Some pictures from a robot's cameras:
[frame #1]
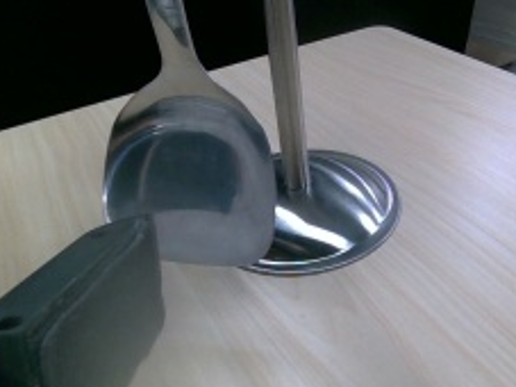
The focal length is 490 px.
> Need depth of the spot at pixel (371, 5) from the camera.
110.4 cm from the camera.
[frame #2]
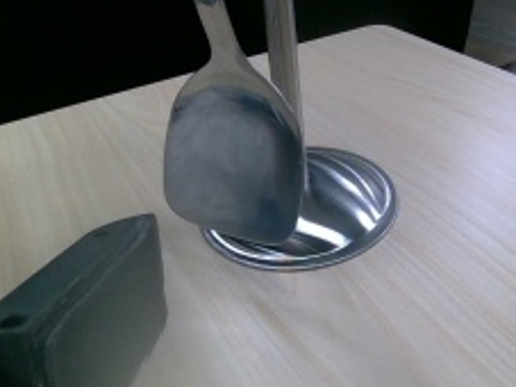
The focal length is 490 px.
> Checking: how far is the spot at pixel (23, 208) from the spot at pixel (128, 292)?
I get 36.8 cm.
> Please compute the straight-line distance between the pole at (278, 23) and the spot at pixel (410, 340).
The distance is about 19.3 cm.
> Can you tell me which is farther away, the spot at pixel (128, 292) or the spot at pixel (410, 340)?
The spot at pixel (410, 340) is more distant.
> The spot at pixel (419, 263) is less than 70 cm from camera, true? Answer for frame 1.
yes
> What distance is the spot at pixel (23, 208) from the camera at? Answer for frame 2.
The camera is 41.4 cm from the spot at pixel (23, 208).
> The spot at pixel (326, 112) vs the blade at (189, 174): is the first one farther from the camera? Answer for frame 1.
yes
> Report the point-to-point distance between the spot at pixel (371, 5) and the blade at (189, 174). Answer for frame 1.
Straight line: 101.5 cm.
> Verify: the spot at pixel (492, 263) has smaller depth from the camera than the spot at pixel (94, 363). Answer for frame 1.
no
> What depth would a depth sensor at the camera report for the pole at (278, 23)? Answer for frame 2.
Approximately 29.0 cm.
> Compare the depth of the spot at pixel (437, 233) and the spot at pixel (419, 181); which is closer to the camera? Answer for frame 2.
It looks like the spot at pixel (437, 233) is nearer.
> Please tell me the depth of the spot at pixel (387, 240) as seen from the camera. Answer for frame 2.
32.0 cm from the camera.
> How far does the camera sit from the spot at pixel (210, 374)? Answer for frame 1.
26.1 cm.
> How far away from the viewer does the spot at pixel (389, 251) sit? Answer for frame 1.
It's about 31.2 cm away.
